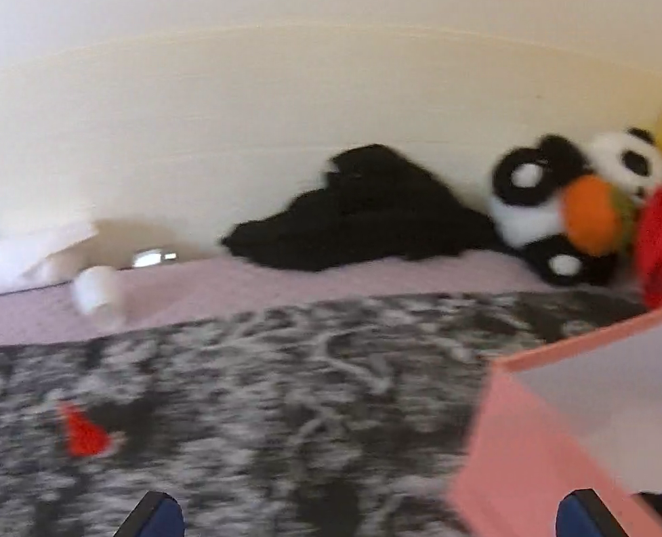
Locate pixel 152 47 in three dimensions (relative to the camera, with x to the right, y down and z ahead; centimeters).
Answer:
(-24.2, -30.6, 57.3)

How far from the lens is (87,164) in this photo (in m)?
0.626

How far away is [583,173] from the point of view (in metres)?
0.550

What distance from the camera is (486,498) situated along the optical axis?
0.260 m

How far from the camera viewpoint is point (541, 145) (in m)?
0.579

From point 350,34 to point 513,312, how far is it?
0.419 meters

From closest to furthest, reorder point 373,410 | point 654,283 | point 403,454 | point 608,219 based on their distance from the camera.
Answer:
point 403,454 < point 373,410 < point 654,283 < point 608,219

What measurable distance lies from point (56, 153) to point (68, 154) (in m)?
0.021

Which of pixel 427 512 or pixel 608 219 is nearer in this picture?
pixel 427 512

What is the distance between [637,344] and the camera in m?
0.299

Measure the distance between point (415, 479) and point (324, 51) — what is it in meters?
0.537

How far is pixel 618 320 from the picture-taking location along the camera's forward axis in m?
0.498

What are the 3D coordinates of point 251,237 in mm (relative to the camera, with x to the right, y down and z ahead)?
(-106, -43, 643)

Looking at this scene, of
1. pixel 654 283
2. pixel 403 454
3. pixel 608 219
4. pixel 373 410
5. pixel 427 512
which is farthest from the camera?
pixel 608 219

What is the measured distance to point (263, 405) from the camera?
0.386 metres

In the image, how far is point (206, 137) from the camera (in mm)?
640

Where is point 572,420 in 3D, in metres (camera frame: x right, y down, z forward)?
(0.180, 0.109, 0.313)

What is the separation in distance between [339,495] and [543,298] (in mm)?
363

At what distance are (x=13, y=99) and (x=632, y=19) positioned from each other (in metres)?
0.950

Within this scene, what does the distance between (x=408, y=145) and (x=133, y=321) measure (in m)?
0.439

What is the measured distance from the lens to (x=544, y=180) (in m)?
0.556

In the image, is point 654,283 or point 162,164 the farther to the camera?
point 162,164

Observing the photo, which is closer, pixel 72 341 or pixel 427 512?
pixel 427 512
